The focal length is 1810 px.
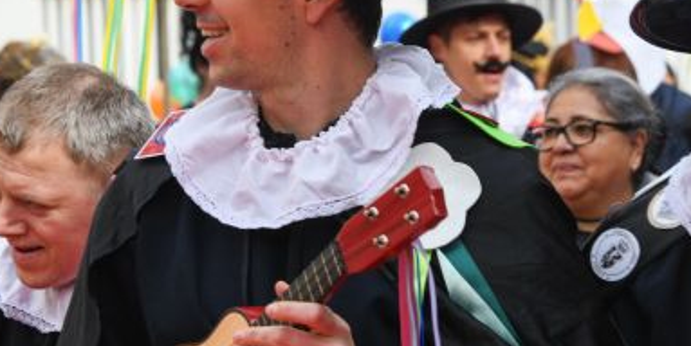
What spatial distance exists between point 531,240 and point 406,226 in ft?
1.43

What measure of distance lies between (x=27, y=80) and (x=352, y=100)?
2.92 feet

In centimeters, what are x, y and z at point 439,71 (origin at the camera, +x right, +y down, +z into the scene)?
(17, -18, 318)

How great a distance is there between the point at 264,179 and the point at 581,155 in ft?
7.49

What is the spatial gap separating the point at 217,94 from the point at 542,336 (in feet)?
2.54

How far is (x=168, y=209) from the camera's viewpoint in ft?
10.4

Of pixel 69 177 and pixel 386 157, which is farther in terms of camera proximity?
pixel 69 177

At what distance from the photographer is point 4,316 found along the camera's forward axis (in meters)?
3.79

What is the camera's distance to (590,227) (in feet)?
17.0

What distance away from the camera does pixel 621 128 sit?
5212mm

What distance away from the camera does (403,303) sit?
2.76 m

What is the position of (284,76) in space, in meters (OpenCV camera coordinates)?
(-0.10, -0.17, 3.11)

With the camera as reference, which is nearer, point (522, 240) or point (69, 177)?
point (522, 240)

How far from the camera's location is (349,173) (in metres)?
3.01

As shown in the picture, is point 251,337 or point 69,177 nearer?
point 251,337

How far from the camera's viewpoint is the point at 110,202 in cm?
321

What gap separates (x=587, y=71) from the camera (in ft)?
17.7

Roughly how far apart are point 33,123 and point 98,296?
1.91ft

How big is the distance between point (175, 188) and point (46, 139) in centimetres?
55

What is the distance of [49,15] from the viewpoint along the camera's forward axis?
19.8m

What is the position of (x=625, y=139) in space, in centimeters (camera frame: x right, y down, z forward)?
(81, -10, 522)
